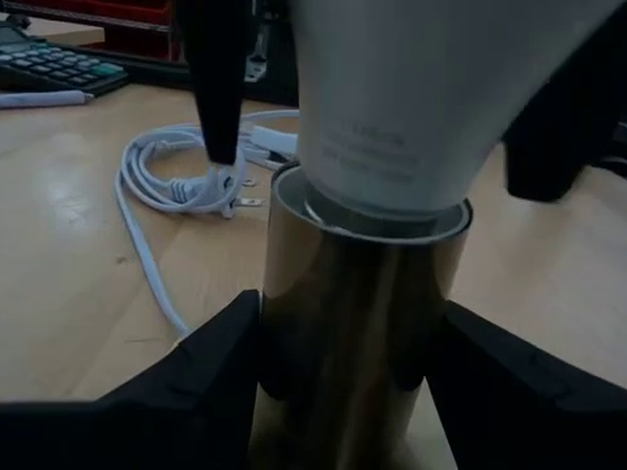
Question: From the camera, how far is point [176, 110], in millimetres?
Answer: 406

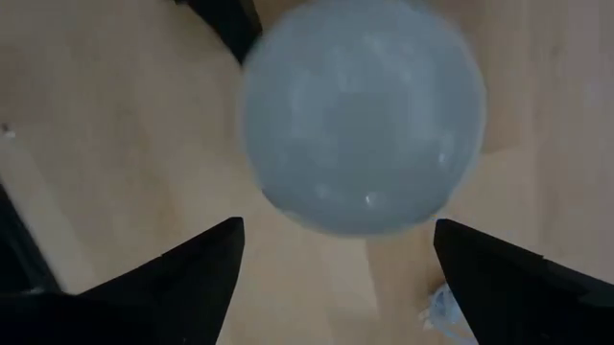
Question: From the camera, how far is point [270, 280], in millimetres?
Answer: 249

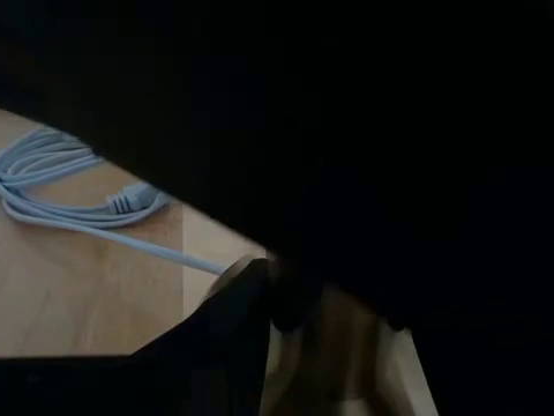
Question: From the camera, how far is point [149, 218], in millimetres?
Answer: 251

